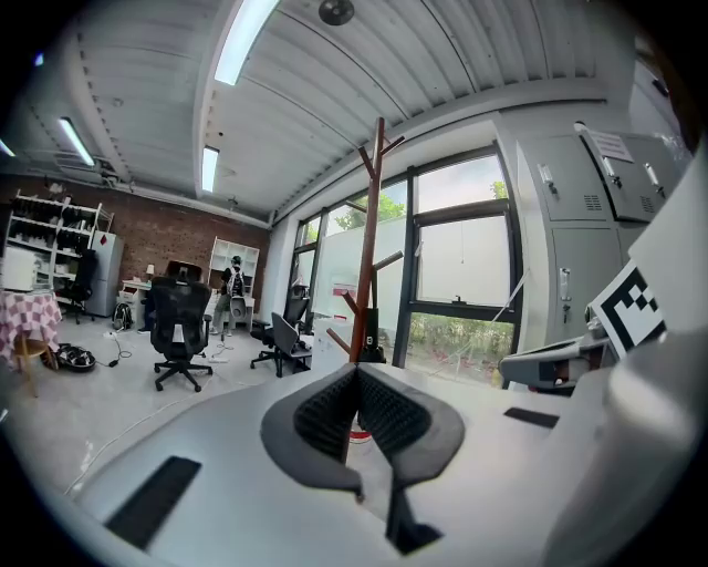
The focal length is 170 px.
Give me the depth of pixel (454, 214). Report lengths in metres. Just the number.
1.25
Estimate the distance that separates pixel (341, 192) and pixel (413, 248). Report lengths in metres. Just the number.
1.46
Between pixel (313, 347) and pixel (446, 258), what's the distance? Report lengths in metres. Just the number.
1.37
